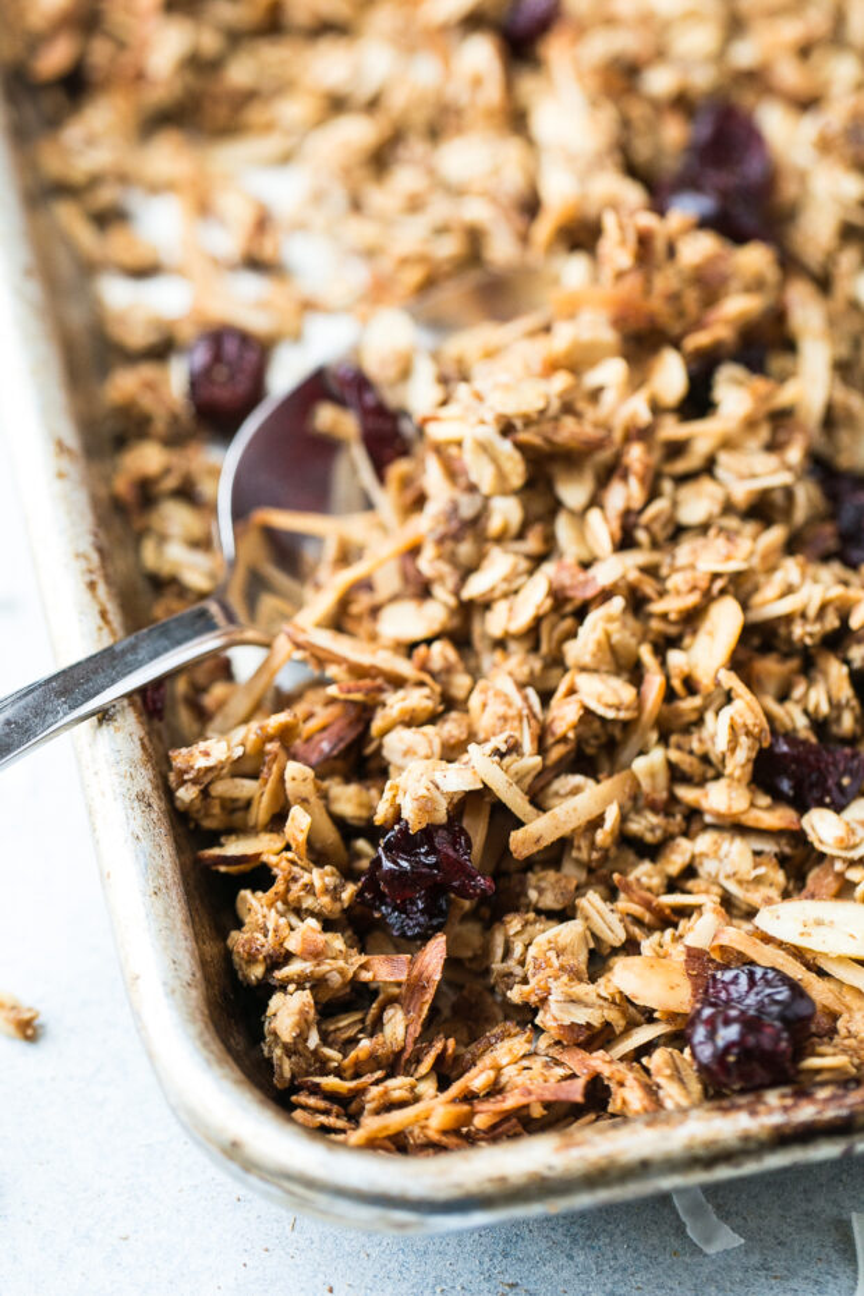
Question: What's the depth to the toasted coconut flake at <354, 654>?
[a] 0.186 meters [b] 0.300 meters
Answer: [a] 0.186 meters

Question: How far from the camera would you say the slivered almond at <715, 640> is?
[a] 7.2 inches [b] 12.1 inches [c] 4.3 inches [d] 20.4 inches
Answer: [a] 7.2 inches

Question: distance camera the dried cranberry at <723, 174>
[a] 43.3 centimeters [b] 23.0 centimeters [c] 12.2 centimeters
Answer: [b] 23.0 centimeters

